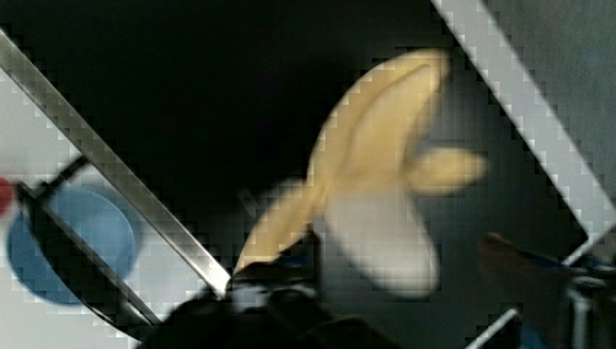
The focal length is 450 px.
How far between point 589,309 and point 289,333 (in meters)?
0.077

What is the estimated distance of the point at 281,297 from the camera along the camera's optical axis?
0.357ft

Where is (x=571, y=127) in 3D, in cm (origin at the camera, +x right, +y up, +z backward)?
(25.1, 4.2, -43.9)

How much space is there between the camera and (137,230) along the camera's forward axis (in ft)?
1.627

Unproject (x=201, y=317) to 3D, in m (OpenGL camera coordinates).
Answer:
(-0.025, -0.032, -0.098)

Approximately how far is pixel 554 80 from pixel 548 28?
5.2 cm

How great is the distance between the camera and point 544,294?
0.434ft

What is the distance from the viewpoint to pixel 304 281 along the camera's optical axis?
12.0 cm

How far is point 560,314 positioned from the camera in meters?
0.123

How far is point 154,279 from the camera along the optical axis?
493 mm

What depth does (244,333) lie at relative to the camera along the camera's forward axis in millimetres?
103

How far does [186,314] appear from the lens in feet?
0.331

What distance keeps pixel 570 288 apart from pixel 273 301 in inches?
3.11

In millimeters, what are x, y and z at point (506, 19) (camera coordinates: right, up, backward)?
(193, 152, -453)

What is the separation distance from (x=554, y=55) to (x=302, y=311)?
441mm

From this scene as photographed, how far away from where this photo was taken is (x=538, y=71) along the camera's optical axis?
0.447 metres
